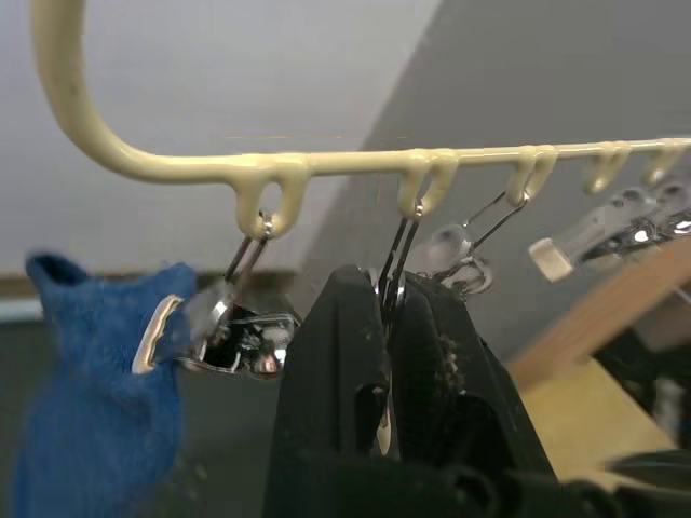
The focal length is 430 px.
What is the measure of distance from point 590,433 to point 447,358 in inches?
15.91

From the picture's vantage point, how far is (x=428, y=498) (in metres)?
0.049

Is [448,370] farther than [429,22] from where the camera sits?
No

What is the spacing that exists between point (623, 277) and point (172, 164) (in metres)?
0.507

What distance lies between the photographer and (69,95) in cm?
6.7

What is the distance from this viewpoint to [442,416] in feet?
0.214

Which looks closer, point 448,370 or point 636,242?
point 448,370

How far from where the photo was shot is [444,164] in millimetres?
109

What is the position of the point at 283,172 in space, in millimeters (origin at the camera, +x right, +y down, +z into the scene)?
(-13, -19, 91)

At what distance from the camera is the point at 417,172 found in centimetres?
10.3

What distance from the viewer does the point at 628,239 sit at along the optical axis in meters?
0.198

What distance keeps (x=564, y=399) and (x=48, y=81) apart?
46.2 cm

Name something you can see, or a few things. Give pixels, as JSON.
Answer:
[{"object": "blue sock", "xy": [87, 410]}]

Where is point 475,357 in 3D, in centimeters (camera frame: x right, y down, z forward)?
(2.2, 1.6, 7.0)

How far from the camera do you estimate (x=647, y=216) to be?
0.192 metres

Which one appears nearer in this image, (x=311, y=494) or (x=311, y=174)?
(x=311, y=494)

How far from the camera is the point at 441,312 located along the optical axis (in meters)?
0.079

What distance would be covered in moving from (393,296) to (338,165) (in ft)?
0.105
